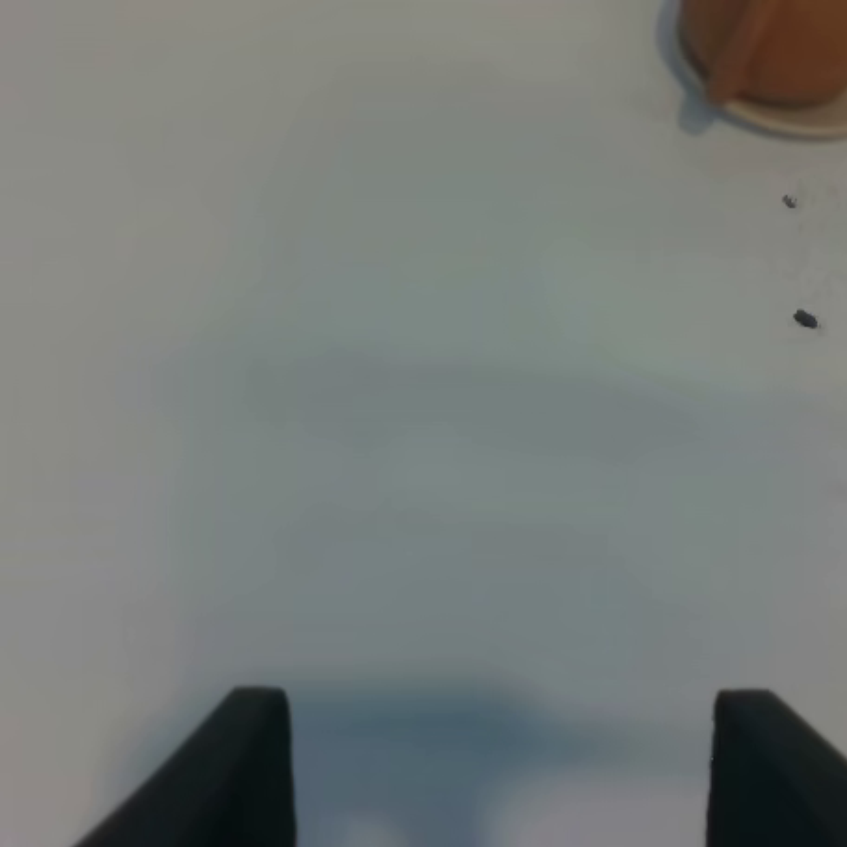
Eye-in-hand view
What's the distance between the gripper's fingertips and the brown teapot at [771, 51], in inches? 16.2 inches.
